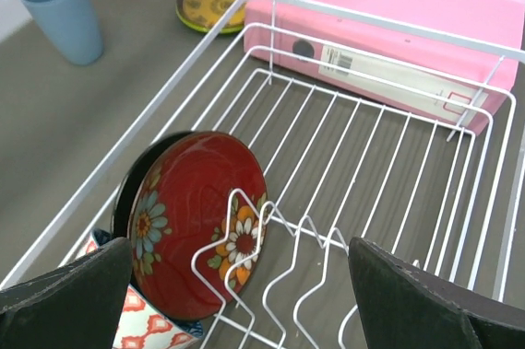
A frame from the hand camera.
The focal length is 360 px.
To blur out the part of the rack near [408, 181] for privacy, which half of the image can stay sharp, left or right?
A: left
B: right
A
If this photo were printed on thin paper and viewed from the back against a light, which side would the rack near [408, 181] be on, left or right?
A: right
B: left
B
Which way should a virtual pan shift the view, right or left, so that the red plate near [178, 216] drifts toward the centre?
A: left
B: right
A
